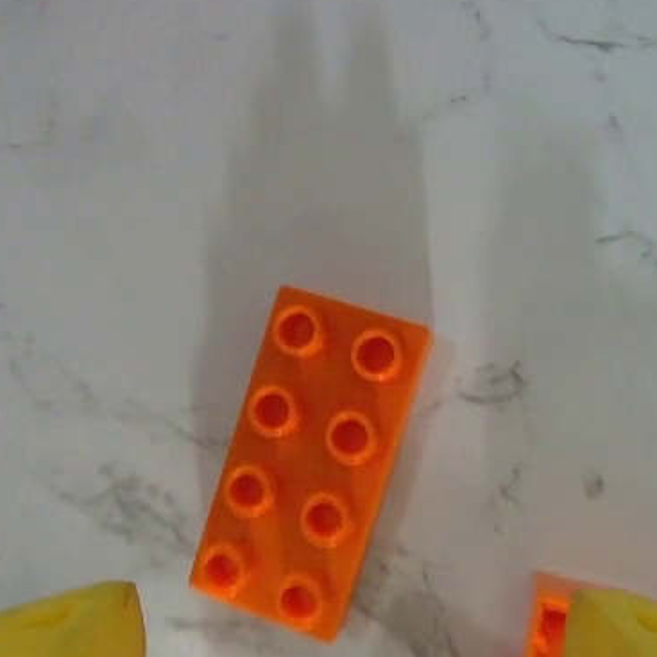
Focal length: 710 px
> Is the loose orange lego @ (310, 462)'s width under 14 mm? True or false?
False
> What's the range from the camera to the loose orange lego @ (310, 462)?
134 mm.
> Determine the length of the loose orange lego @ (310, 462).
Estimated 62 mm.
